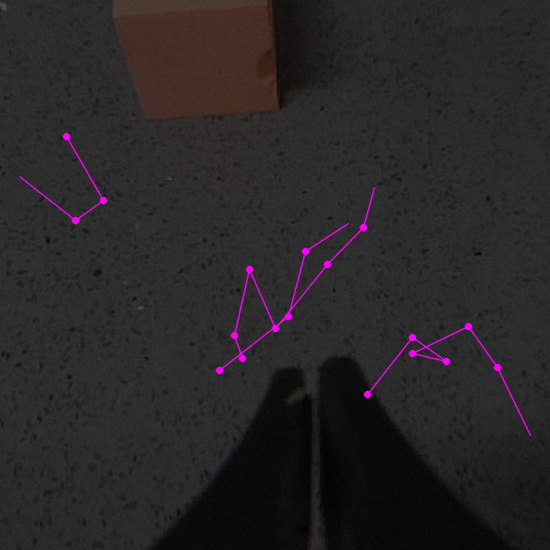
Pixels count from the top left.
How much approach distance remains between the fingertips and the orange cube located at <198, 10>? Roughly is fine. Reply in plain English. I'd say 21 centimetres.
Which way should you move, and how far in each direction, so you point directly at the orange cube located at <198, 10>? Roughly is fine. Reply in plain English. Move 4 centimetres to the left and 4 centimetres up to align with the orange cube located at <198, 10>.
